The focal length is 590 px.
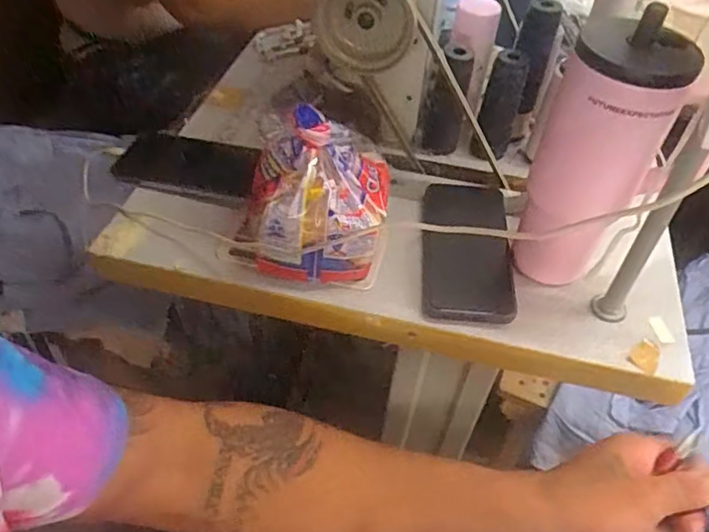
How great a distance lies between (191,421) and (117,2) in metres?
0.723

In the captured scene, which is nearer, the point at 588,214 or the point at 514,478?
the point at 514,478

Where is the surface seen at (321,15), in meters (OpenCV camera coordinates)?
(-0.032, -0.236, 0.552)

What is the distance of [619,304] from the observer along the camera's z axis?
0.505 metres

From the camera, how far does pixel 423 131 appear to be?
65.3 centimetres

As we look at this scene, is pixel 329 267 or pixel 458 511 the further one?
pixel 329 267

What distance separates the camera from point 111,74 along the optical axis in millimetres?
919

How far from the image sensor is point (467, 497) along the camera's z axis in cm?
37.9

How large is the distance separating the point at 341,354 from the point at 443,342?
27.51 inches

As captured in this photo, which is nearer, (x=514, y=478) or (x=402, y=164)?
(x=514, y=478)

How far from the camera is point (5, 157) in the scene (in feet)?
2.800

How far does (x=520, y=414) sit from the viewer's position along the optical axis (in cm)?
81.2

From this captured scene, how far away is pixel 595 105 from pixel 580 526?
0.912 ft

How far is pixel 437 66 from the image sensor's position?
589 millimetres

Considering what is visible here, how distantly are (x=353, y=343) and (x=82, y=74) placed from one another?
2.237 ft

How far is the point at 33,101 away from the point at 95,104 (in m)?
0.094

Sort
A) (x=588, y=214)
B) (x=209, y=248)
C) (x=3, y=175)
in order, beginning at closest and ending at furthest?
(x=588, y=214)
(x=209, y=248)
(x=3, y=175)

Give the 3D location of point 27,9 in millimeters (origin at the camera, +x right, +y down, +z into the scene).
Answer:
(-482, -380, 865)

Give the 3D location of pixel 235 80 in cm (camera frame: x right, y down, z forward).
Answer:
(-14.6, -22.7, 71.7)

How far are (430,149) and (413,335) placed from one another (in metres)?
0.246

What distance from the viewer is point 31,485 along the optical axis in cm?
28.6

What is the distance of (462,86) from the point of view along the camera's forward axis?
60.9cm

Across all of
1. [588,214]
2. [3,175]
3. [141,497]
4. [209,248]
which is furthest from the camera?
[3,175]
